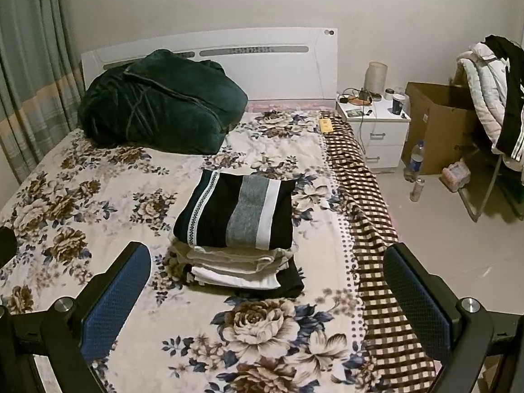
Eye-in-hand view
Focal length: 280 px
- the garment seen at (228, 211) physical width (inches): 10.6
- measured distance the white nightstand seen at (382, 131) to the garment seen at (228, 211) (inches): 53.7
